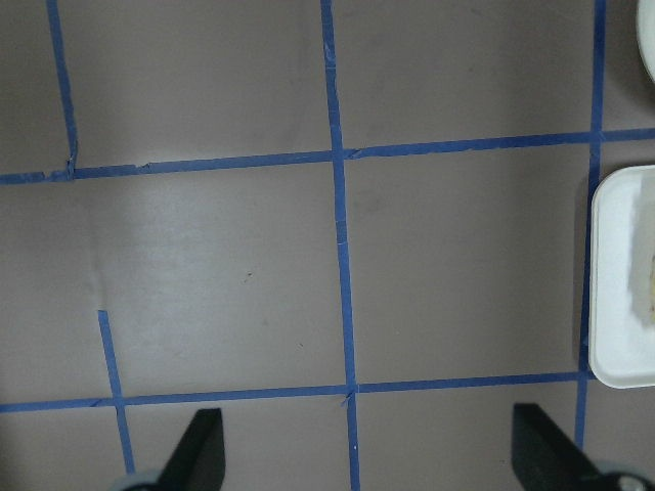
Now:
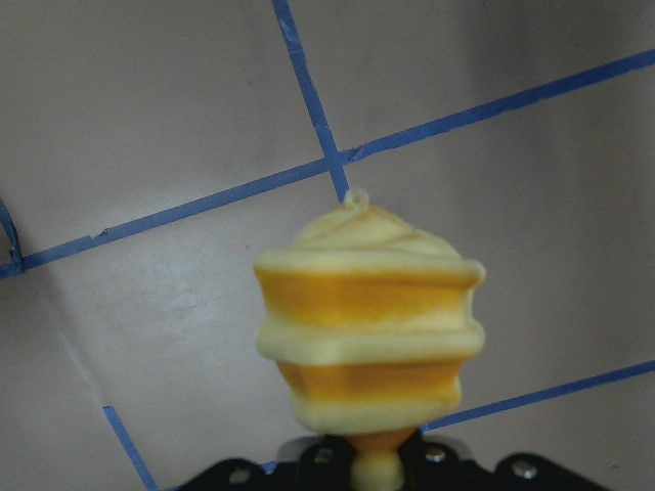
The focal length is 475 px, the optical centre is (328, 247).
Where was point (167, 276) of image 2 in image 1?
[185, 212]
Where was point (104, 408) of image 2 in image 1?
[99, 311]
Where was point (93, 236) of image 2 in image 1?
[137, 166]
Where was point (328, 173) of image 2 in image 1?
[331, 163]
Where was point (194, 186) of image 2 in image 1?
[228, 147]
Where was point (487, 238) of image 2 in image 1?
[439, 243]
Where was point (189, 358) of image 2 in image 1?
[183, 285]
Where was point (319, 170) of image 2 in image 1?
[325, 159]
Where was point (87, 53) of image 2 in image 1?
[178, 29]
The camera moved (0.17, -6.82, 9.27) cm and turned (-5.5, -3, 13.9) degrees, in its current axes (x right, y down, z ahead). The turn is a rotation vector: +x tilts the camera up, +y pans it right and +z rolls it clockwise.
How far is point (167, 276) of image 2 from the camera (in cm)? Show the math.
Match in image 1: (185, 212)
Lens distortion: small
Corrected for the turn = (185, 212) rotated by (5.5, 3, -13.9) degrees = (201, 199)
Parallax in y = 199 − 276 = -77 px
Pixels from centre = 199 − 247 = -48 px
Depth = (focal length × move down − pixels from centre × move ahead) ÷ parallax = (475 × (-6.82) − (-48) × 9.27) ÷ (-77) = (-3239.5 − (-444.96)) ÷ (-77) = -2794.54 ÷ (-77) = 36.3 cm
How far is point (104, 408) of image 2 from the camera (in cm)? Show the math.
Match in image 1: (99, 311)
Lens distortion: small
Corrected for the turn = (99, 311) rotated by (5.5, 3, -13.9) degrees = (147, 313)
Parallax in y = 313 − 408 = -95 px
Pixels from centre = 313 − 247 = 66 px
Depth = (focal length × move down − pixels from centre × move ahead) ÷ parallax = (475 × (-6.82) − 66 × 9.27) ÷ (-95) = (-3239.5 − 611.82) ÷ (-95) = -3851.32 ÷ (-95) = 40.5 cm
